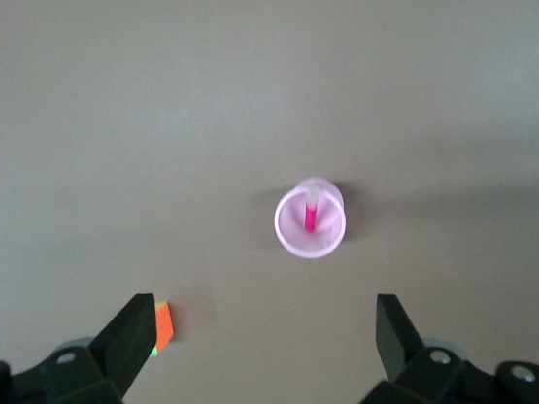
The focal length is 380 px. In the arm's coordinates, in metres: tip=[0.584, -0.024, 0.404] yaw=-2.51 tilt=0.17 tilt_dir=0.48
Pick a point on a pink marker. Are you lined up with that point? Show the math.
Pink marker: pixel (312, 192)
Spot straight below the gripper: (329, 199)
Error right in the image: about -0.014 m
Error up in the image: about 0.021 m
Image right, in the arm's axes = (cos(yaw), sin(yaw)) = (cos(-2.51), sin(-2.51)) = (-0.807, -0.590)
Image up, in the arm's axes = (-sin(yaw), cos(yaw)) = (0.590, -0.807)
Move = error right * image right + error up * image up = -0.014 * (-0.807, -0.590) + 0.021 * (0.590, -0.807) = (0.024, -0.009) m
Goal = tip + move = (0.584, -0.024) + (0.024, -0.009) = (0.608, -0.033) m
Length of the move = sqrt(0.024^2 + (-0.009)^2) = 0.026 m
Lined up (within 0.02 m)? 0.026 >= 0.02, so no
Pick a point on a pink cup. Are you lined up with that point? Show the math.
Pink cup: pixel (305, 244)
Spot straight below the gripper: (329, 199)
Error right in the image: about -0.030 m
Error up in the image: about -0.055 m
Image right, in the arm's axes = (cos(yaw), sin(yaw)) = (cos(-2.51), sin(-2.51)) = (-0.807, -0.590)
Image up, in the arm's axes = (-sin(yaw), cos(yaw)) = (0.590, -0.807)
Move = error right * image right + error up * image up = -0.030 * (-0.807, -0.590) + (-0.055) * (0.590, -0.807) = (-0.008, 0.062) m
Goal = tip + move = (0.584, -0.024) + (-0.008, 0.062) = (0.576, 0.038) m
Length of the move = sqrt((-0.008)^2 + 0.062^2) = 0.063 m
Lined up (within 0.02 m)? 0.063 >= 0.02, so no
